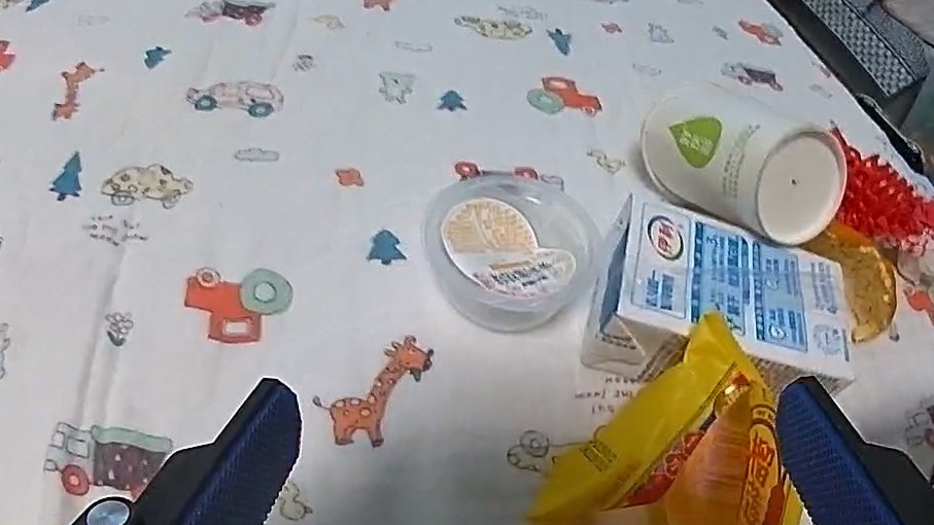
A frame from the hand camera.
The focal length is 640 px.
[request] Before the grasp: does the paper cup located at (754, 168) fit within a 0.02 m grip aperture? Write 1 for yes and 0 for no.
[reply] 0
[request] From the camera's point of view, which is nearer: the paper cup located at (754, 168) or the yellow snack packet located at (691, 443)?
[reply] In the comparison between the paper cup located at (754, 168) and the yellow snack packet located at (691, 443), the closer to the camera is the yellow snack packet.
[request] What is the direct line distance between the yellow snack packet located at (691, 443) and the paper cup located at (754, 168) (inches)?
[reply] The direct distance between the yellow snack packet located at (691, 443) and the paper cup located at (754, 168) works out to 4.6 in.
